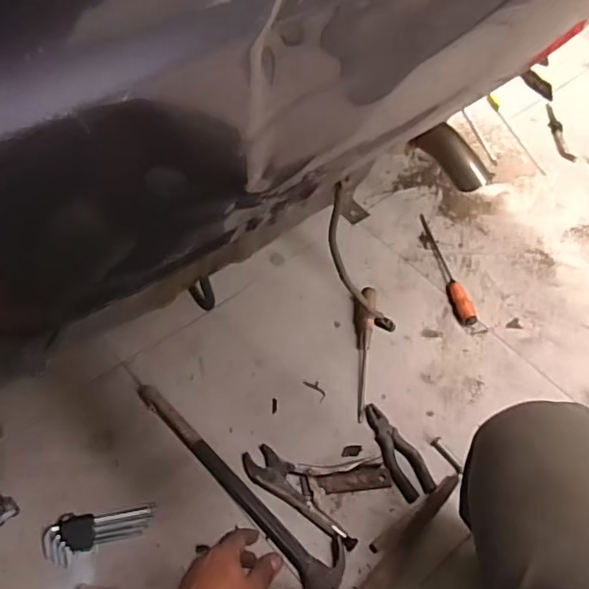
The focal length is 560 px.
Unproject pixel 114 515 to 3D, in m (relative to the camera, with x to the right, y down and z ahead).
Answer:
(-0.273, 0.336, 0.791)

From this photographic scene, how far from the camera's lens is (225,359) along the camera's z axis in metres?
0.989

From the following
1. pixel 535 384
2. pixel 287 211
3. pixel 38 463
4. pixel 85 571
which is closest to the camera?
pixel 287 211

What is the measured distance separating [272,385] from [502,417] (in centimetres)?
43.4

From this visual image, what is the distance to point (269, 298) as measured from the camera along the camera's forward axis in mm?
1092

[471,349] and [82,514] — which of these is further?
[471,349]

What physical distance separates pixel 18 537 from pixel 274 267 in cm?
67.3

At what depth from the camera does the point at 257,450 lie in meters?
0.889

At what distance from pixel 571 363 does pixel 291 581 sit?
2.162ft

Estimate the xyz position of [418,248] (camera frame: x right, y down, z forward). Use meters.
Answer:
(0.253, -0.089, 1.203)

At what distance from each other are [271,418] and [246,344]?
154 millimetres

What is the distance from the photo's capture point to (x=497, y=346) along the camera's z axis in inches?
42.20

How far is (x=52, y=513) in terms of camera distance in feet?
2.557

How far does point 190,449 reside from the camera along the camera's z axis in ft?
2.854

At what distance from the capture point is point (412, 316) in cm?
109.7

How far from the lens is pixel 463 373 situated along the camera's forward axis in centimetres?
103.6

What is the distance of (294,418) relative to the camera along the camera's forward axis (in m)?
0.933

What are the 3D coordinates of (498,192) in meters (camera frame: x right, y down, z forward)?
(0.451, -0.219, 1.329)

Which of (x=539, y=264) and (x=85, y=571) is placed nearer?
(x=85, y=571)

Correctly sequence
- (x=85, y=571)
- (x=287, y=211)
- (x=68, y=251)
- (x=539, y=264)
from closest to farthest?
(x=68, y=251) < (x=287, y=211) < (x=85, y=571) < (x=539, y=264)

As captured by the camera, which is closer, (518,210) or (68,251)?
(68,251)

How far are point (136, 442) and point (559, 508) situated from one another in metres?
0.612

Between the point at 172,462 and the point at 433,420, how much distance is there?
454mm
